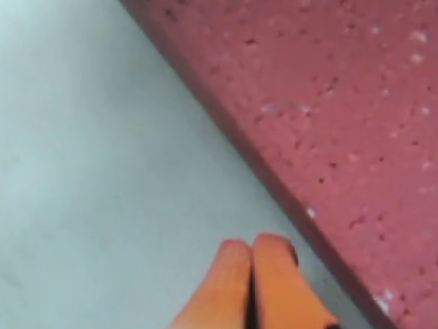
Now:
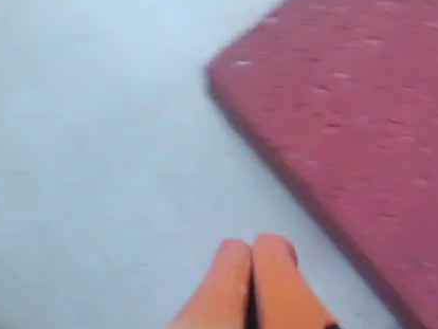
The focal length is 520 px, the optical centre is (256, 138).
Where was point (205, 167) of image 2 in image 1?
hidden
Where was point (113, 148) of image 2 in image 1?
[140, 254]
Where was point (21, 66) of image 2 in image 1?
[26, 136]
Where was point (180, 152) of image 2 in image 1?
hidden
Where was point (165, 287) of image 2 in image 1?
out of view
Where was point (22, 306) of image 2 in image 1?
out of view
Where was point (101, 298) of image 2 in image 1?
out of view
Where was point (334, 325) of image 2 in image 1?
on the gripper
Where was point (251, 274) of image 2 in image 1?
on the gripper
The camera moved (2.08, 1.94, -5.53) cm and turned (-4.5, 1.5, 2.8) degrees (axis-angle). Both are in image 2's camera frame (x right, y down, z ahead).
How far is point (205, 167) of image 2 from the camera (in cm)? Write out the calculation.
Same point in image 1: hidden, so can't triangulate
Depth ≈ 21.2 cm
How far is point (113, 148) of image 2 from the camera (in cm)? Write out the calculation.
Same point in image 1: (140, 254)
Lens distortion: small
With the camera's turn undone = (140, 254) rotated by (4.5, -1.5, -2.8) degrees = (132, 218)
Shift in y = 218 - 148 = 70 px
Pixels from centre = 218 - 138 = 80 px
Depth = (focal length * move down - pixels from centre * move ahead) / shift = (520 * 1.94 - 80 * (-5.53)) / 70 = (1008.8 - (-442.4)) / 70 = 1451.2 / 70 = 20.7 cm
